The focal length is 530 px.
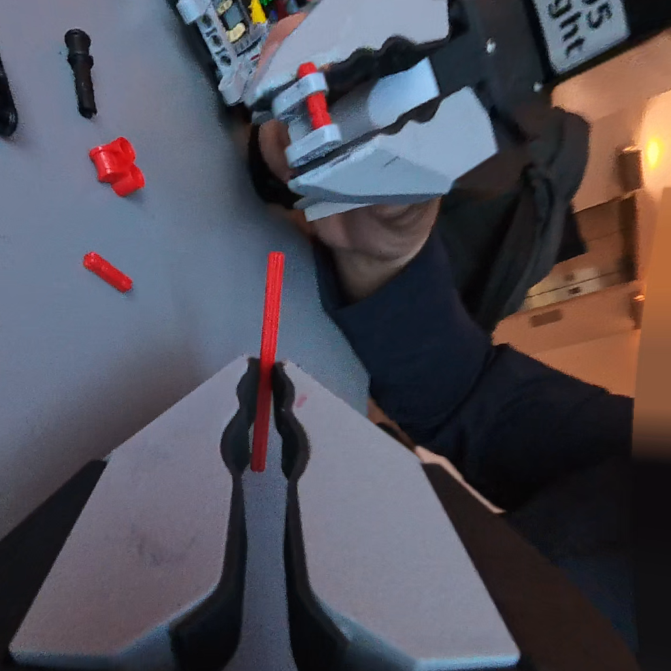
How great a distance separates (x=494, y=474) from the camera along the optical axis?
412 mm

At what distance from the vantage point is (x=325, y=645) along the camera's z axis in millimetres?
65

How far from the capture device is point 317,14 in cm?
15.5

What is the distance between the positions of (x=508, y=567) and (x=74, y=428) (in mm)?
99

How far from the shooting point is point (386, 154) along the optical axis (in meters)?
0.16

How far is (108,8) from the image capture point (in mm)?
196

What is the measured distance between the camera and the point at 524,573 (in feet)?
0.24

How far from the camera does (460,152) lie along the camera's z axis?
0.631 feet

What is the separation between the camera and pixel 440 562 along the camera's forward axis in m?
0.07

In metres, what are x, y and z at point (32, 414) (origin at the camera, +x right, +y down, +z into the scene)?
(-0.068, 0.018, 0.109)

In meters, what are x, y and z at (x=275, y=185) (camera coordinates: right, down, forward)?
(-0.033, -0.072, 0.279)

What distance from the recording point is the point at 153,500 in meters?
0.08

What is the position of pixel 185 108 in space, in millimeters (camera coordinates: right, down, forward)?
(-65, -92, 230)
